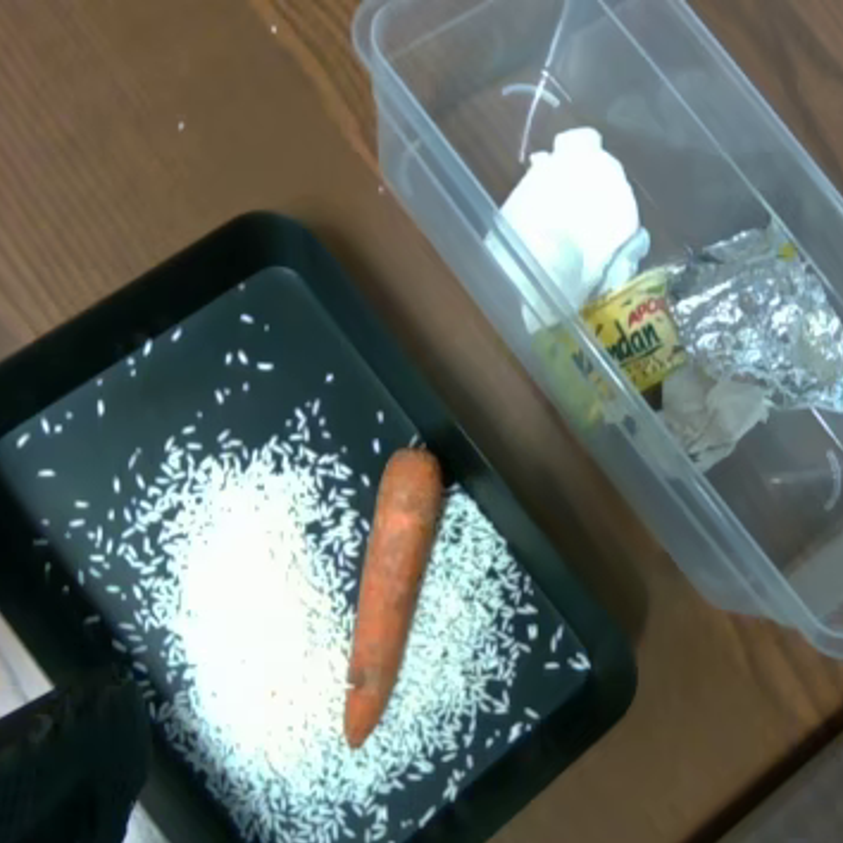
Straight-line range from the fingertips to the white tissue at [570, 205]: 0.32 m.
